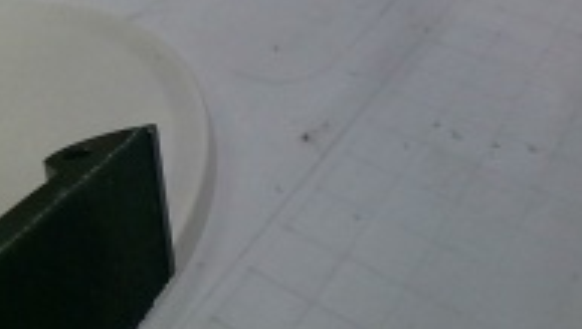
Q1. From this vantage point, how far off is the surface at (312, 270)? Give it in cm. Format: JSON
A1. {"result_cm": 22.4}

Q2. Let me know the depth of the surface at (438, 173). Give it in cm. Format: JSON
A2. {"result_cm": 24.5}

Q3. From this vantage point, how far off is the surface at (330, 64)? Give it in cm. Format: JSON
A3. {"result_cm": 29.4}

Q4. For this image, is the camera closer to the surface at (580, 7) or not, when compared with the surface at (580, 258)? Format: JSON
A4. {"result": false}

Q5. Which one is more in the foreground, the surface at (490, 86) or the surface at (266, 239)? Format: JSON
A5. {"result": "surface at (266, 239)"}

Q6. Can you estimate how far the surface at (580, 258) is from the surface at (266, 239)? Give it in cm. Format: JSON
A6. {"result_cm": 10.8}

